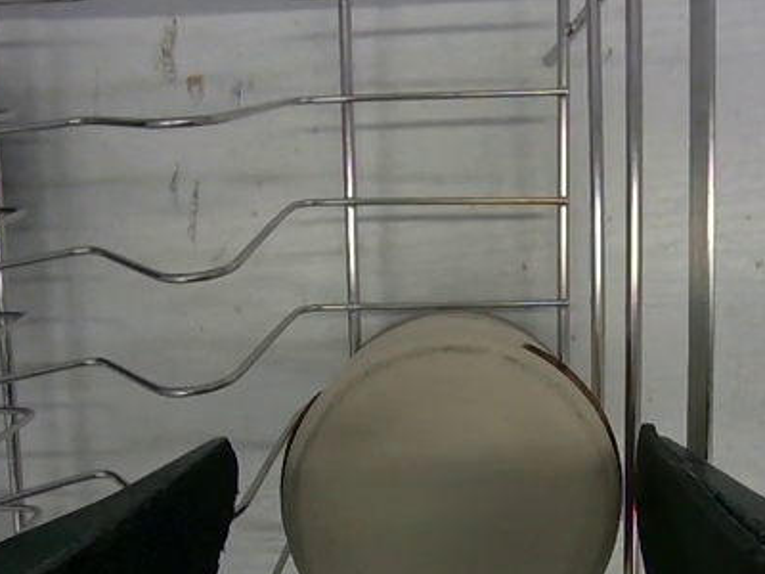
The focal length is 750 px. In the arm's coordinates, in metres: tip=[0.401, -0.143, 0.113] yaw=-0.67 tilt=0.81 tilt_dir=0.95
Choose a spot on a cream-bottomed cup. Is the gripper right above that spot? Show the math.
Cream-bottomed cup: pixel (450, 490)
Where the gripper would land: (433, 494)
Gap right in the image ≈ 0.004 m
Gap up in the image ≈ 0.003 m
Image right, in the arm's axes = (cos(yaw), sin(yaw)) = (cos(-0.67), sin(-0.67)) = (0.784, -0.621)
Image up, in the arm's axes = (-sin(yaw), cos(yaw)) = (0.621, 0.784)
Move = gap right × image right + gap up × image up = 0.004 × (0.784, -0.621) + 0.003 × (0.621, 0.784) = (0.005, 0.000) m
Goal = tip + move = (0.401, -0.143) + (0.005, 0.000) = (0.406, -0.143) m
Distance to move = √(0.005² + 0.000²) = 0.005 m
Lined up (within 0.02 m)? 0.005 < 0.02, so yes
